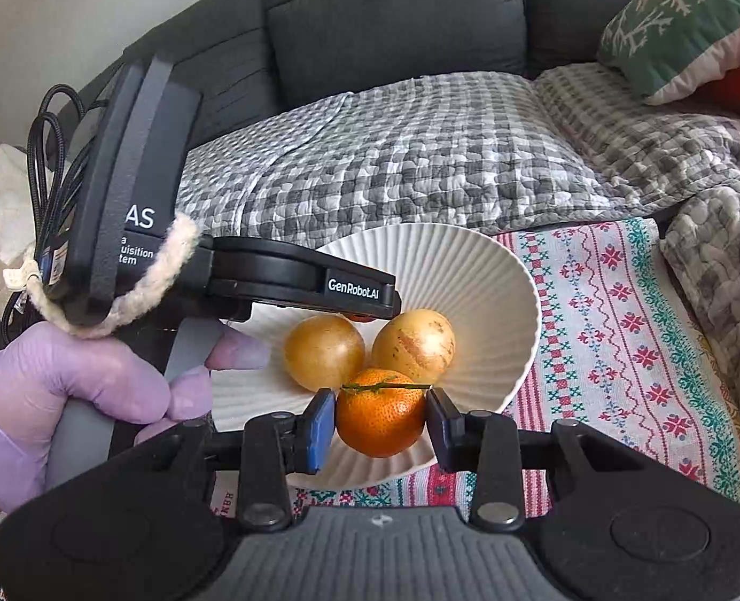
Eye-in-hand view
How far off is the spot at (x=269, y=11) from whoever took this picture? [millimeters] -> 744
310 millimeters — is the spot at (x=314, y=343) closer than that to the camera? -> yes
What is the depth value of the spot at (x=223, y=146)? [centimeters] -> 73.4
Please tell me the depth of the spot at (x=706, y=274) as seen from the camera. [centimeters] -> 19.2
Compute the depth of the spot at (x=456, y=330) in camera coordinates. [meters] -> 0.242
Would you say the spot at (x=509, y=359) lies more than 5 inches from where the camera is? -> yes
